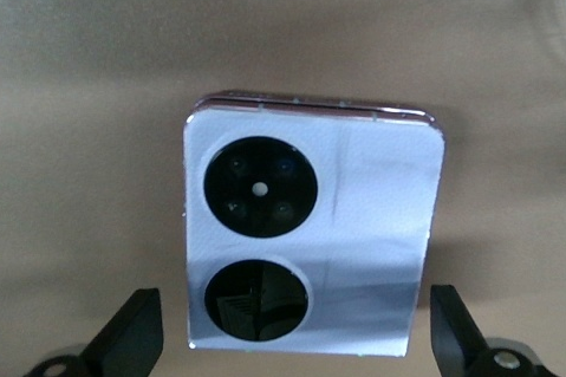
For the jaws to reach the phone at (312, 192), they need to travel 6 millimetres right, 45 millimetres up and 27 millimetres back.
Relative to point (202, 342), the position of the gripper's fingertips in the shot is higher.
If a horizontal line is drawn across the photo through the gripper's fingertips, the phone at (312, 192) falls above it.
